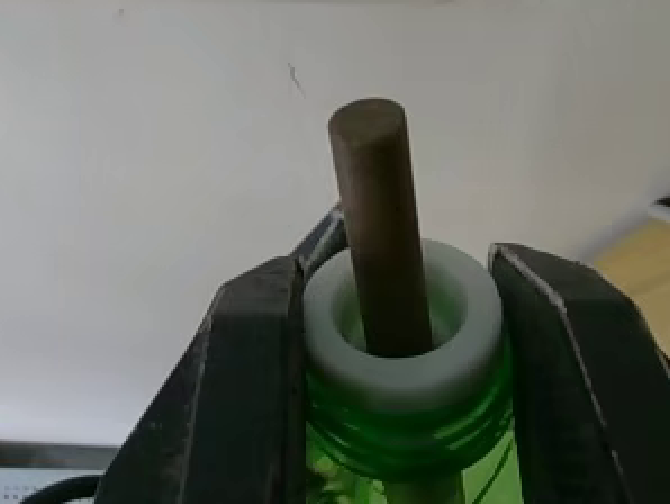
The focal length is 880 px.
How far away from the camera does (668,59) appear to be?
1.048ft

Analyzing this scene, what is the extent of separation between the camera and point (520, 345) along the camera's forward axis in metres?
0.09

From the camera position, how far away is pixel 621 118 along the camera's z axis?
365 mm

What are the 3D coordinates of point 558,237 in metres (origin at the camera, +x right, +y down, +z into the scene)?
(0.126, -0.009, 0.498)

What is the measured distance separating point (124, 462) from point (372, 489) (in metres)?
0.03

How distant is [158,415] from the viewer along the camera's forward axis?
0.241 ft

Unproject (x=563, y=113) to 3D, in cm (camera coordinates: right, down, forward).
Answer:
(9.4, -5.7, 36.0)

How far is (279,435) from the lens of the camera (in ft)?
0.22

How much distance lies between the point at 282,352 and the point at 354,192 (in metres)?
0.02

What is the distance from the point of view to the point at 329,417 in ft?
0.29

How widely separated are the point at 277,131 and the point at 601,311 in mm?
300

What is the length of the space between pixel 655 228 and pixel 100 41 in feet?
0.99

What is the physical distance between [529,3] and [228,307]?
229 mm

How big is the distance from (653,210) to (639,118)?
9.4 cm

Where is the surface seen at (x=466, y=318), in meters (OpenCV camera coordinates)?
(0.013, 0.007, 0.089)

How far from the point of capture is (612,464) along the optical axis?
66 millimetres

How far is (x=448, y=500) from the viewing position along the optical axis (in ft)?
0.30

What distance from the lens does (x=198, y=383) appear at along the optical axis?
74 mm
